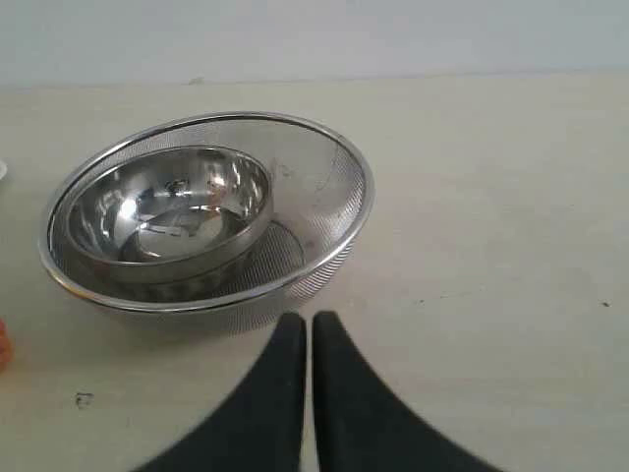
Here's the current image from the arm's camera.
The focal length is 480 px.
jaw tips to the strainer @ (321, 179) forward along the approach axis (millimetres) = 241
the smaller shiny steel bowl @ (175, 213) L/R of the gripper = left
the smaller shiny steel bowl distance along gripper axis (millimetres) = 214
side shift to align with the strainer @ (321, 179) (millimetres; use signs: + is right) = 9
